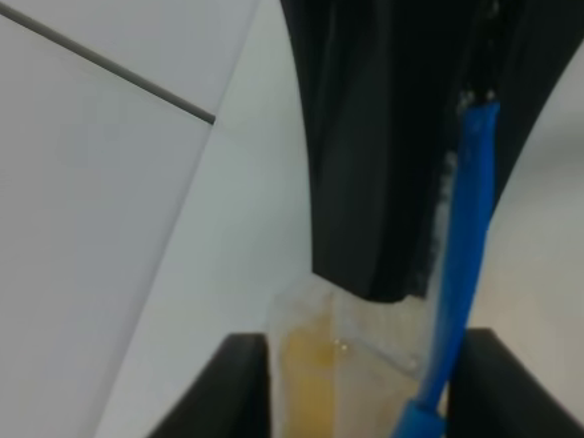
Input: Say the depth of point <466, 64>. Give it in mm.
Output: About 125 mm from the camera.
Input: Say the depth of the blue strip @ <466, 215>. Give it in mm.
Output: About 132 mm from the camera.
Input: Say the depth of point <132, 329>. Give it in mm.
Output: About 571 mm from the camera.
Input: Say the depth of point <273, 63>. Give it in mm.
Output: About 578 mm from the camera.
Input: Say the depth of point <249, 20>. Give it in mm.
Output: About 634 mm from the camera.
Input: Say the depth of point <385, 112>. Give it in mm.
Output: About 129 mm from the camera.
